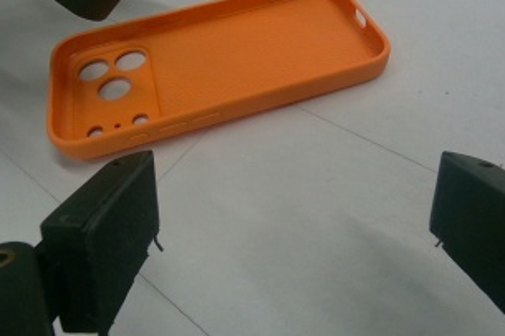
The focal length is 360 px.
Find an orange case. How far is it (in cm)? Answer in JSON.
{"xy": [255, 50], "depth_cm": 18.0}
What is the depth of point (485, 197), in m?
0.072
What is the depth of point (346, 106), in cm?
15.8
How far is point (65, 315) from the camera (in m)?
0.067
